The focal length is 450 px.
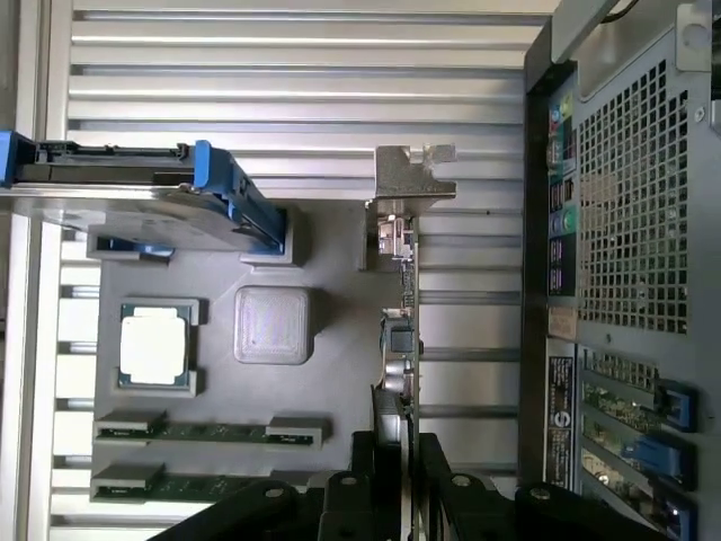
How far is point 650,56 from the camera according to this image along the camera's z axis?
0.608 ft

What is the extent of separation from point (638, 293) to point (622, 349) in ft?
0.091

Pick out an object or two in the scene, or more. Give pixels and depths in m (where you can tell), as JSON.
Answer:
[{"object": "edge-on gpu", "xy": [402, 337]}, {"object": "grey holder", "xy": [339, 372], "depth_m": 0.295}]

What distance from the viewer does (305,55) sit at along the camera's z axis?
31.1 cm

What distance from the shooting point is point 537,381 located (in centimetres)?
28.3

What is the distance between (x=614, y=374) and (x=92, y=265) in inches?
13.07

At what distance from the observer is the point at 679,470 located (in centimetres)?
15.6

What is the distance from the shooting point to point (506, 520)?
0.271 ft

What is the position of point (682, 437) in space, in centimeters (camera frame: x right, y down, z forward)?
(11.7, 5.9, 16.0)

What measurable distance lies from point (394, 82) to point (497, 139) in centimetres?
8.1

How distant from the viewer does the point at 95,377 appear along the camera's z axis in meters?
0.303

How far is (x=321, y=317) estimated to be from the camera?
11.67 inches

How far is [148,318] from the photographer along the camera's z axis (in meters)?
0.287

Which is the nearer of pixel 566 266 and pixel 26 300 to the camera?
pixel 566 266

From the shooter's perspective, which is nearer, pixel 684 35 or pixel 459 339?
pixel 684 35

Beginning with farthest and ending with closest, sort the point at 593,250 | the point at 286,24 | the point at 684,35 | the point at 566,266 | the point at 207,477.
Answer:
the point at 286,24 > the point at 207,477 > the point at 566,266 > the point at 593,250 > the point at 684,35

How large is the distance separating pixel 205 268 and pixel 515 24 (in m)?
0.273

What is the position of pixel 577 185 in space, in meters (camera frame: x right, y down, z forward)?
(0.122, -0.051, 0.247)
